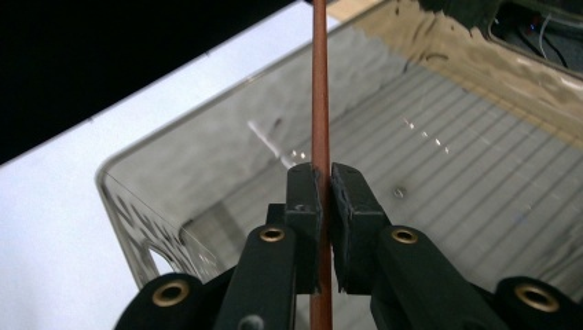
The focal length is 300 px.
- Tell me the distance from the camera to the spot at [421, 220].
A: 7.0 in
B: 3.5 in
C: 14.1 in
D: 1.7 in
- A
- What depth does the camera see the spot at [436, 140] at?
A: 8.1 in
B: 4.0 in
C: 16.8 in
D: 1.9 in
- A
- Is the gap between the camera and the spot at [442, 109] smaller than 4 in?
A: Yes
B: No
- B
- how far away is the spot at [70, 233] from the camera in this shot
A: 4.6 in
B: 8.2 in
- B
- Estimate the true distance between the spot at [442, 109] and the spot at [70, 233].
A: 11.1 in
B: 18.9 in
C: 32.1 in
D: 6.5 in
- A
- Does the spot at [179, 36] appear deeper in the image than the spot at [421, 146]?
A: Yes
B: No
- A
